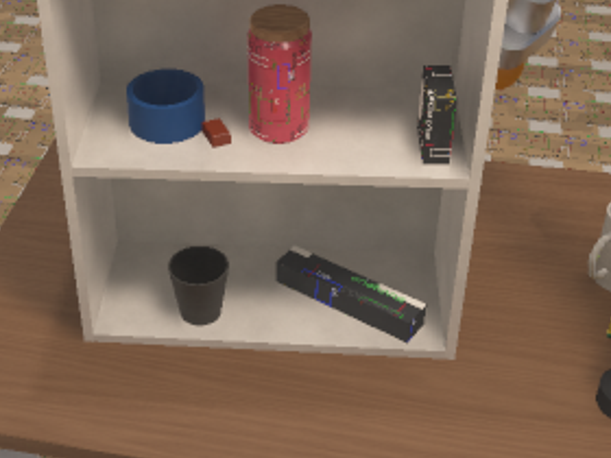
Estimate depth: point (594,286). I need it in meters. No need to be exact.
Approximately 1.5 m

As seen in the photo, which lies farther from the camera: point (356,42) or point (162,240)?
Point (162,240)

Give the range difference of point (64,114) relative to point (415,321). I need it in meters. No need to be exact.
Approximately -0.2 m

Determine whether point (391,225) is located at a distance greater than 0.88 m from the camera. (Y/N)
Y

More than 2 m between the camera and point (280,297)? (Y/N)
N

